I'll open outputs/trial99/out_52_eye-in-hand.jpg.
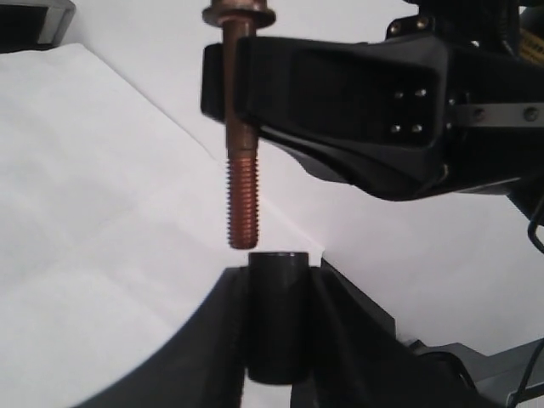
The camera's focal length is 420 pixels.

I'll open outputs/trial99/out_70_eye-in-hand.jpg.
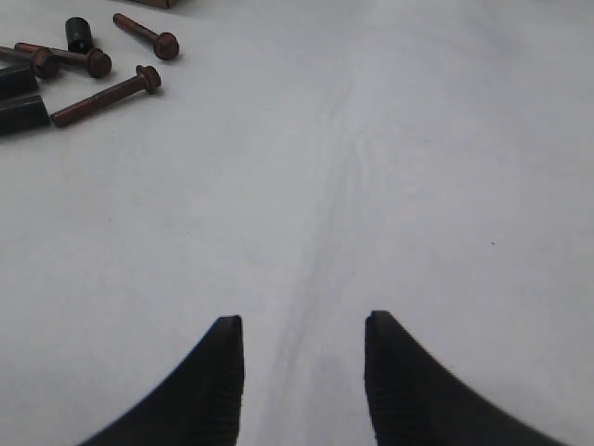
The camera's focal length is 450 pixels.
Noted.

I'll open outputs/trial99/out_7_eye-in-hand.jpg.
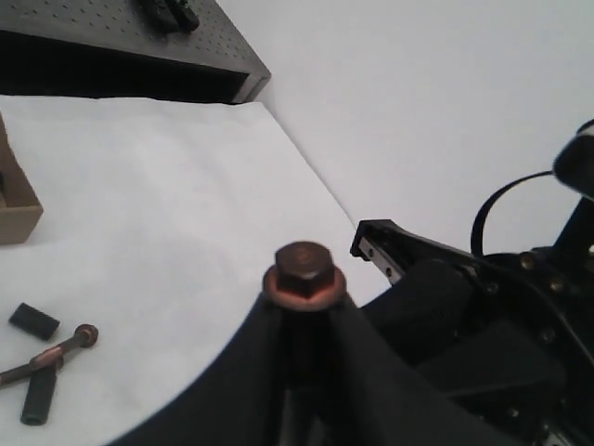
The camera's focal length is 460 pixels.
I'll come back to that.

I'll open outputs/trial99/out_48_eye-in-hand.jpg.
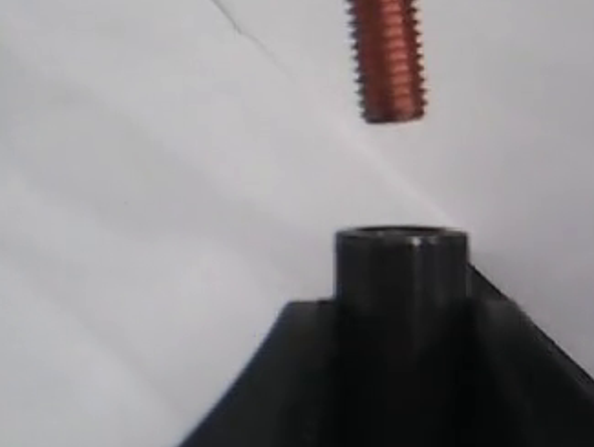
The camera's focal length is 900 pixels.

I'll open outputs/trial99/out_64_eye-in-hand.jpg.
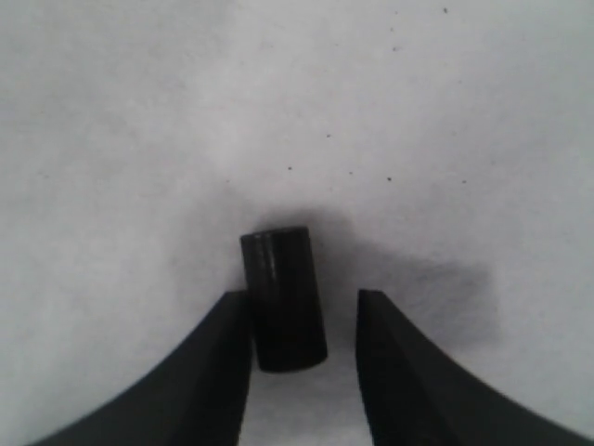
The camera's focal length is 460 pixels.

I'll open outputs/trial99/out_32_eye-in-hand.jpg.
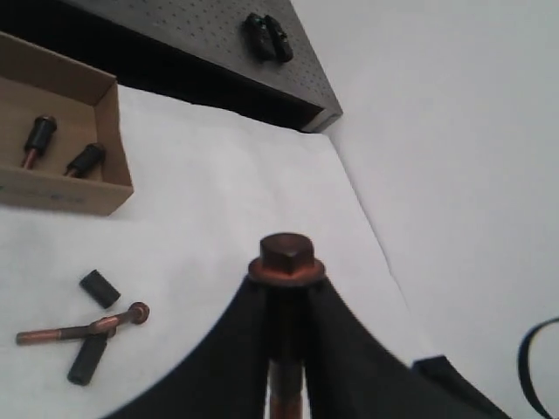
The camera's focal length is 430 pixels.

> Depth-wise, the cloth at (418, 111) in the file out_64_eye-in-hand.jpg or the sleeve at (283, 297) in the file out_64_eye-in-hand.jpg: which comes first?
The sleeve.
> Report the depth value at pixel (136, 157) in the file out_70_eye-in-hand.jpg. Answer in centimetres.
28.2 cm.
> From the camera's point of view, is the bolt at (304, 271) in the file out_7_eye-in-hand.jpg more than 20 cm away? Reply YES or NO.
NO.
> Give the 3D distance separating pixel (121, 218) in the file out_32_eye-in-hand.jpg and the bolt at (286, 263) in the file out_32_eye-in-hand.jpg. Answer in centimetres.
40.3 cm.
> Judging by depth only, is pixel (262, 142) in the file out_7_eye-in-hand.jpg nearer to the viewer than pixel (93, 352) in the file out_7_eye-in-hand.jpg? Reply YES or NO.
NO.
